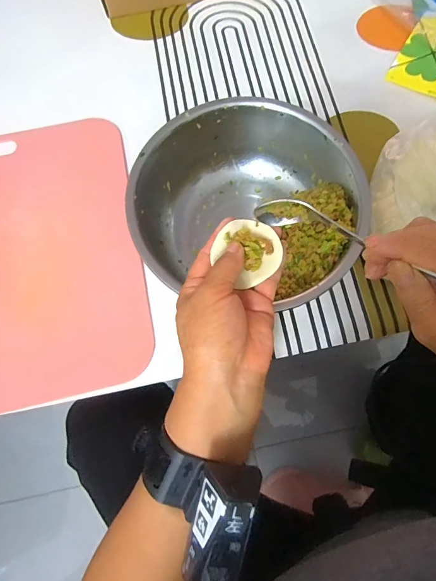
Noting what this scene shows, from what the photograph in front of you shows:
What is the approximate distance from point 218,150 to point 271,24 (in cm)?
25.6

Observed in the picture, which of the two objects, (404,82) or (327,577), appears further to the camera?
(404,82)

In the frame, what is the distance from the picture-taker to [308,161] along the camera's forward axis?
15.38 inches

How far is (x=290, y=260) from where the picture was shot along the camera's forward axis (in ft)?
1.137

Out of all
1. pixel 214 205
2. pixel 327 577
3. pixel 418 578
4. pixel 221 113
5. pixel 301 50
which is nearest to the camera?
pixel 418 578

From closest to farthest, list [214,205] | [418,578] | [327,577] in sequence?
[418,578] → [327,577] → [214,205]

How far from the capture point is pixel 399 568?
207 millimetres

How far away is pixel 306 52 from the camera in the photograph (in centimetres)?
49.6

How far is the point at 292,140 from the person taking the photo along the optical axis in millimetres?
382

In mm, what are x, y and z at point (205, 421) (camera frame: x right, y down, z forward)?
(-7, 83, 231)

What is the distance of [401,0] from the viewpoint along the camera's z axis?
507mm

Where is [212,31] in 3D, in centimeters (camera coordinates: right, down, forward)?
(-0.5, -37.2, 51.2)

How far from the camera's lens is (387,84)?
18.99 inches

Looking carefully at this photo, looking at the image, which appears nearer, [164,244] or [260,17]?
[164,244]

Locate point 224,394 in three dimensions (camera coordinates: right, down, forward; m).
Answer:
(0.005, 0.065, 0.227)

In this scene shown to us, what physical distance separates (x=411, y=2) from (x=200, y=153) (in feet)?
1.390

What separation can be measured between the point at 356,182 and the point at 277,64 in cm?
25.9

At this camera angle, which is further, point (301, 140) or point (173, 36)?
point (173, 36)

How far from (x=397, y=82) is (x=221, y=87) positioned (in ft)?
0.801

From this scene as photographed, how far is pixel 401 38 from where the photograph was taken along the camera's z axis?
0.476 meters

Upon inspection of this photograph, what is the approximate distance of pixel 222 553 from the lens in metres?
0.197

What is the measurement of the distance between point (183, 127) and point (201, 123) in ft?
0.068

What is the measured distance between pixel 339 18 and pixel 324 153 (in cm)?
30.3
